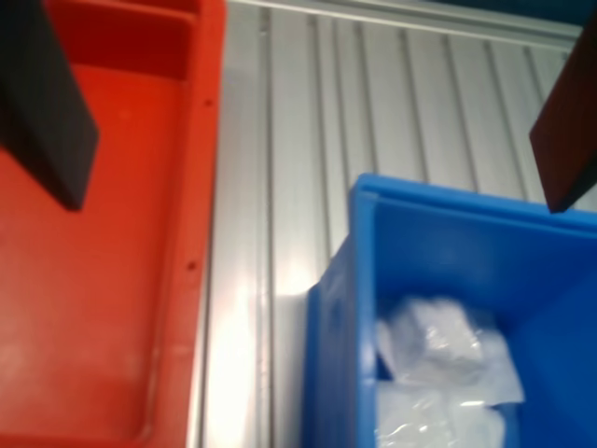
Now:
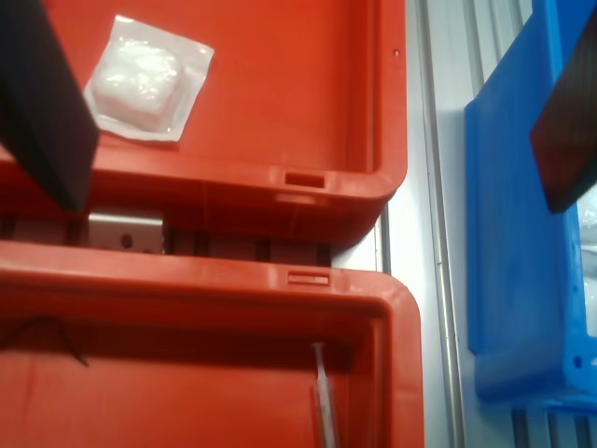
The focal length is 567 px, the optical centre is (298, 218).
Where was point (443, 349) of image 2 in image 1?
out of view
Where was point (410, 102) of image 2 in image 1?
[243, 286]
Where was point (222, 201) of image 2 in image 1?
out of view
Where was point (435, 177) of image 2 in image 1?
[264, 386]
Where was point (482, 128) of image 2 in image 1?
[318, 330]
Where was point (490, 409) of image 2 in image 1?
out of view
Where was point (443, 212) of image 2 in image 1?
[270, 435]
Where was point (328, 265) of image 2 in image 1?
out of view
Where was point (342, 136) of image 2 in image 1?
[153, 336]
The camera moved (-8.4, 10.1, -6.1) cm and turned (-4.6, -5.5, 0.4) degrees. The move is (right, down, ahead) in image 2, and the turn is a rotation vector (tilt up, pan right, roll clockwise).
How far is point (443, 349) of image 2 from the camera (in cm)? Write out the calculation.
Same point in image 1: out of view, so can't triangulate
Estimated depth: about 35.9 cm
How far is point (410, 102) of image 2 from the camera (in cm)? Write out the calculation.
Same point in image 1: (243, 286)
Lens distortion: small
Corrected for the turn = (243, 286) rotated by (4.6, 5.5, -0.4) degrees = (298, 240)
Disparity in y = 240 - 102 = 138 px
Pixels from centre = 240 - 218 = 22 px
Depth = (focal length * move down - pixels from centre * move ahead) / disparity = (567 * 10.1 - 22 * (-6.1)) / 138 = (5726.7 - (-134.2)) / 138 = 5860.9 / 138 = 42.5 cm
